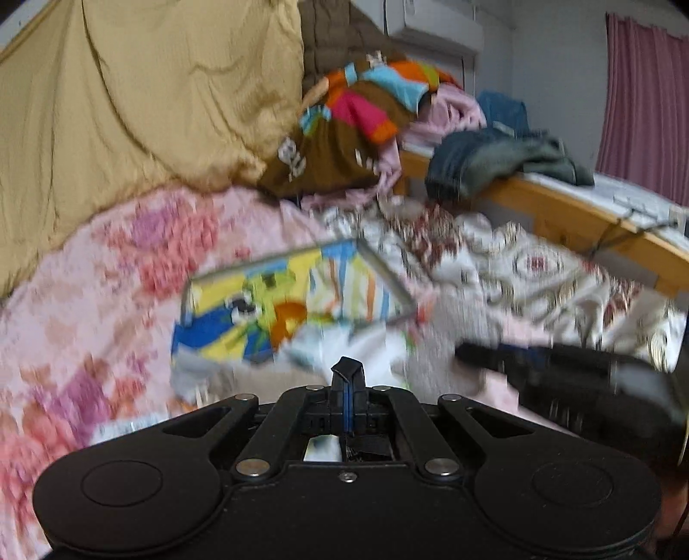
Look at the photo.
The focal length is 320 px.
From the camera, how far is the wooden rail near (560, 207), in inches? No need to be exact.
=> Close to 18 in.
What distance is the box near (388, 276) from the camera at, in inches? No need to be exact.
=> That's 22 in.
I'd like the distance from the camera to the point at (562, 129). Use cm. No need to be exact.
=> Depth: 202 cm.
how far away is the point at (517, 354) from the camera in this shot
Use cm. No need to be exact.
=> I'd estimate 17 cm.
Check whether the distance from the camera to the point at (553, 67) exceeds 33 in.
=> yes
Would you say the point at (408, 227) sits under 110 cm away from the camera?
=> yes
